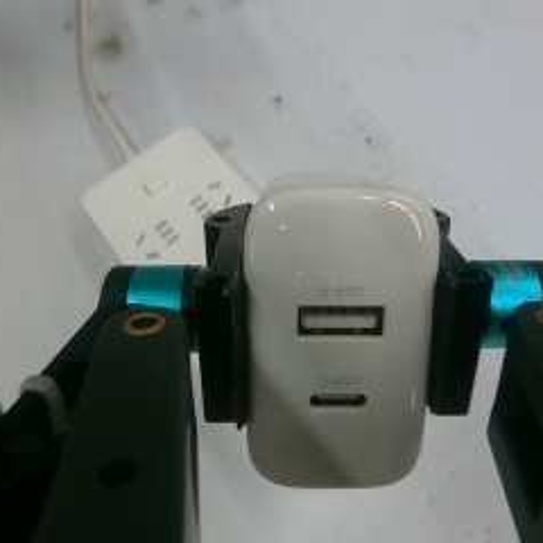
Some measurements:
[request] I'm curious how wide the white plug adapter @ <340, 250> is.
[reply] 3.3 cm.
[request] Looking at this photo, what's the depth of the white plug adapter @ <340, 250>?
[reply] 8.7 cm.
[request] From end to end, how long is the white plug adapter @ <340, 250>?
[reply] 5.9 cm.
